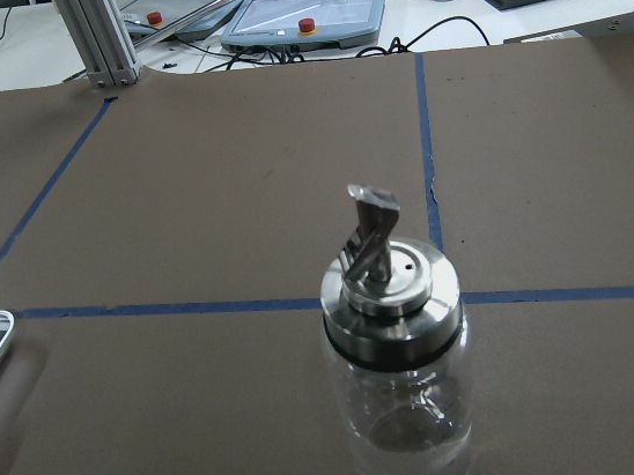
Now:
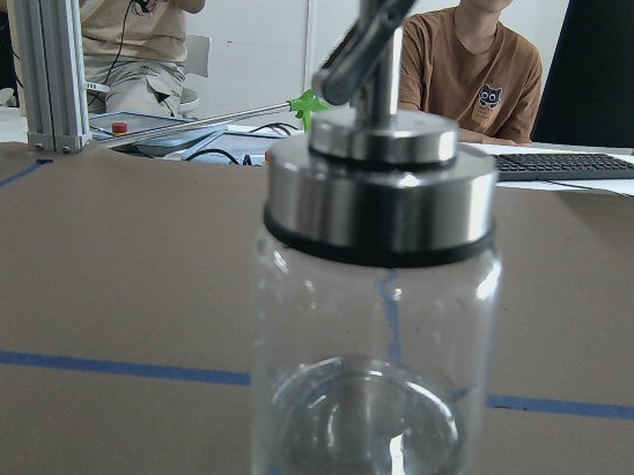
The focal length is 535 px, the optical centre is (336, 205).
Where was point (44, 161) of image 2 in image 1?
[110, 99]
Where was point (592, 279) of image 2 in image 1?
[611, 153]
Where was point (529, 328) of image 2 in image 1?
[547, 220]
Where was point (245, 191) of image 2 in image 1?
[291, 99]
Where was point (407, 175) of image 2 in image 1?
[402, 325]
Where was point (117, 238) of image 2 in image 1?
[198, 179]
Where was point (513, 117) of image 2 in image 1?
out of view
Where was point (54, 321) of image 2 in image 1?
[179, 272]
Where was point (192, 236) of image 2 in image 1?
[257, 165]
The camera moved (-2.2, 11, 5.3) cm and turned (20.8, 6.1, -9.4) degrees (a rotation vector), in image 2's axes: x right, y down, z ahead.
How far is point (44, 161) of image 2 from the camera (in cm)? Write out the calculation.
In image 1: (110, 99)
Lens distortion: small
Corrected for the turn = (110, 99) rotated by (-20.8, -6.1, 9.4) degrees = (49, 253)
Shift in y = 253 - 161 = 92 px
Pixels from centre = 253 - 205 = 48 px
Depth = (focal length * move down - pixels from centre * move ahead) / shift = (535 * 11 - 48 * 5.3) / 92 = (5885 - 254.4) / 92 = 5630.6 / 92 = 61.2 cm
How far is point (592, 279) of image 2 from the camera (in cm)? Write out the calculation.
In image 1: (611, 153)
Lens distortion: small
Corrected for the turn = (611, 153) rotated by (-20.8, -6.1, 9.4) degrees = (542, 390)
Shift in y = 390 - 279 = 111 px
Pixels from centre = 390 - 205 = 185 px
Depth = (focal length * move down - pixels from centre * move ahead) / shift = (535 * 11 - 185 * 5.3) / 111 = (5885 - 980.5) / 111 = 4904.5 / 111 = 44.2 cm
